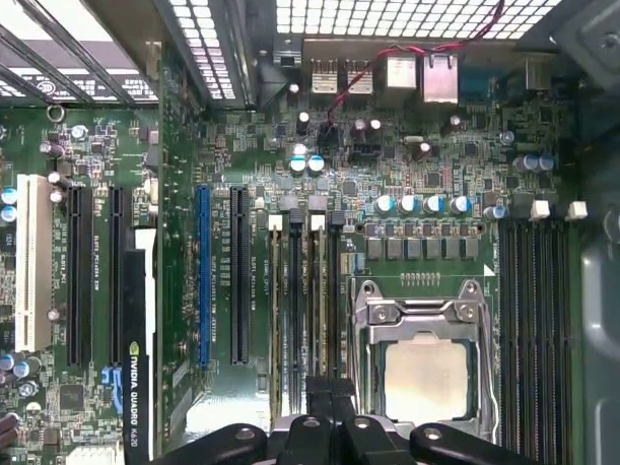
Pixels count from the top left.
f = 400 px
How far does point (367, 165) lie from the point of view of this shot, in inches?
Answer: 8.6 in
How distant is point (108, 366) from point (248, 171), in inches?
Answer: 4.8 in
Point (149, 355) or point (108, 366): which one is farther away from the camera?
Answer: Point (108, 366)
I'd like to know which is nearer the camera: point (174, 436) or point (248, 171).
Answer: Point (174, 436)
